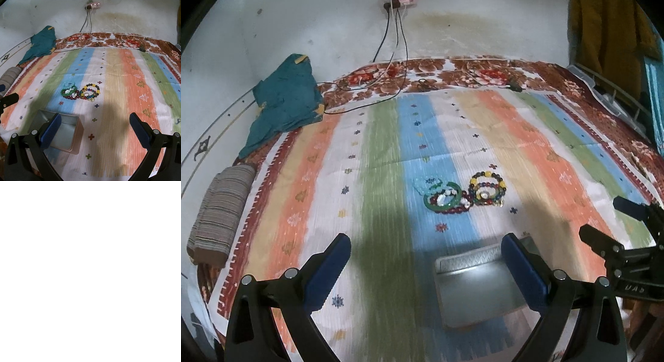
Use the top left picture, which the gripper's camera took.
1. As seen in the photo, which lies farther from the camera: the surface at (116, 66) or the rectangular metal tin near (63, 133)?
The surface at (116, 66), it's more distant.
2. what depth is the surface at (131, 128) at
It's roughly 0.220 m from the lens.
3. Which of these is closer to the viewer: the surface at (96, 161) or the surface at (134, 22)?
The surface at (96, 161) is closer to the camera.
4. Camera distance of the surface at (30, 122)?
The depth is 0.259 m.
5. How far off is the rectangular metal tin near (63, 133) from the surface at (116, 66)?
I get 0.414 m.
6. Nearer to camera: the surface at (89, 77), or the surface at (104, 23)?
The surface at (89, 77) is nearer.
